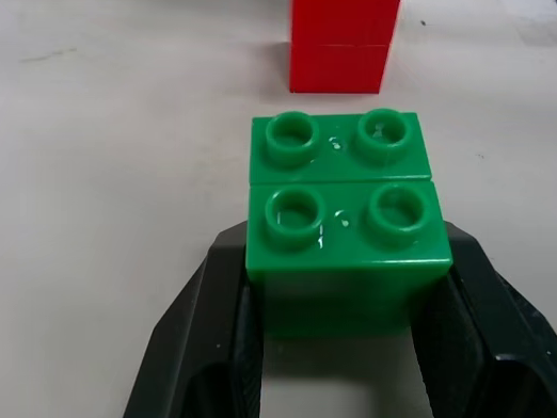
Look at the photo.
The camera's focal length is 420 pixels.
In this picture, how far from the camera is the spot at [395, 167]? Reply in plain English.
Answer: Judging by eye, the spot at [395, 167] is 8.0 cm from the camera.
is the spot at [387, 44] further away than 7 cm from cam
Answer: yes
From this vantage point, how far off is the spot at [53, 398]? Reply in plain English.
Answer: The depth at the spot at [53, 398] is 8.5 cm.
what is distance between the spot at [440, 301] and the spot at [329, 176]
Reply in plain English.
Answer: The distance from the spot at [440, 301] to the spot at [329, 176] is 3.0 cm.
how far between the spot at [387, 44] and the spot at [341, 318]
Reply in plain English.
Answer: The spot at [387, 44] and the spot at [341, 318] are 8.8 cm apart.
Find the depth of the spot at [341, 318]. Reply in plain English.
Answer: From the viewpoint of this photo, the spot at [341, 318] is 8.5 cm away.
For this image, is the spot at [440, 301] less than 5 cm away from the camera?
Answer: no
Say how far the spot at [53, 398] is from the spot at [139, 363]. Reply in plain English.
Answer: Going straight from the spot at [53, 398] to the spot at [139, 363] covers 1.8 cm.
